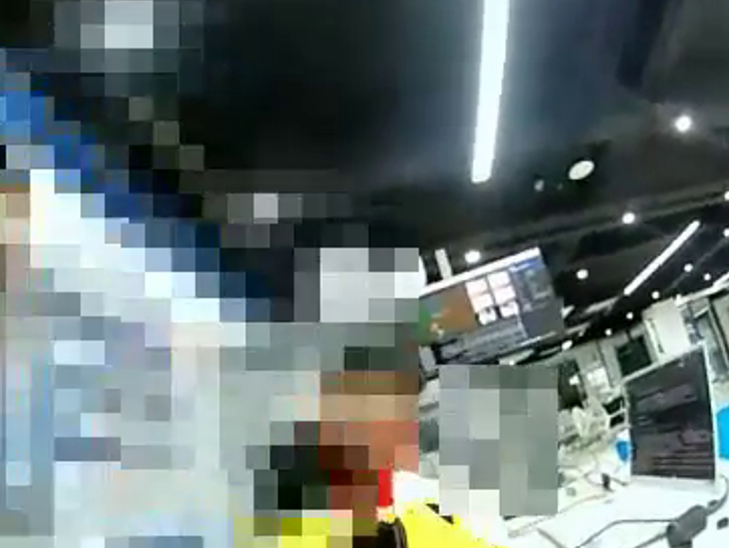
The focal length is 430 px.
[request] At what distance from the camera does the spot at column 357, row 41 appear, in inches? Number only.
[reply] 87.0
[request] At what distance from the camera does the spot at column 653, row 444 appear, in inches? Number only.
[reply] 26.2
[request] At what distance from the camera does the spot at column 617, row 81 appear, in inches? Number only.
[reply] 106.5
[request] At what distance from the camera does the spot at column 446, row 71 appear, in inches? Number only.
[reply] 97.2
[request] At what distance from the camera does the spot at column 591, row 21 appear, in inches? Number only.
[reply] 86.9
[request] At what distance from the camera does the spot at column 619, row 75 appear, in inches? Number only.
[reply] 104.3
